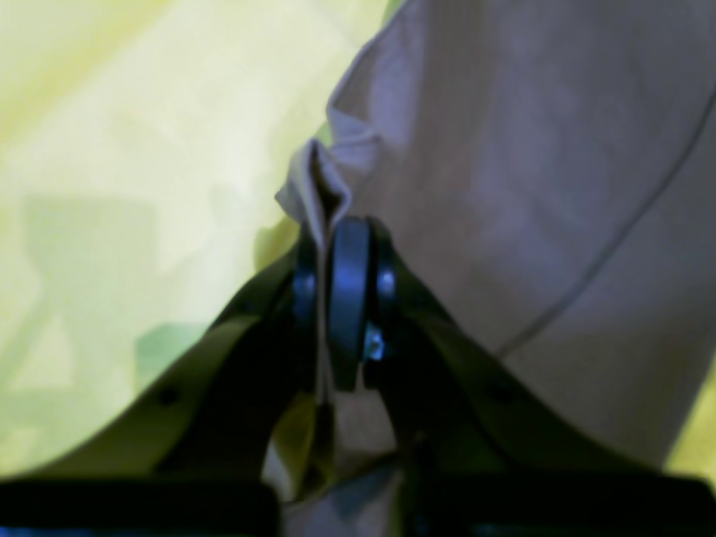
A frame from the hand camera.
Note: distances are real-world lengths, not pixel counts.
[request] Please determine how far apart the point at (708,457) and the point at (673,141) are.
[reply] Approximately 17.3 centimeters.
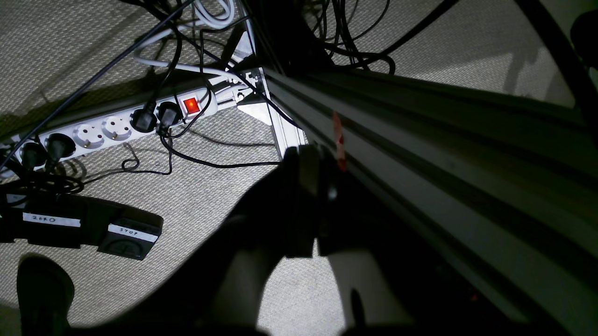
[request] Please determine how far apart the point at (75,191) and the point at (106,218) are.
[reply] Approximately 7.6 centimeters.
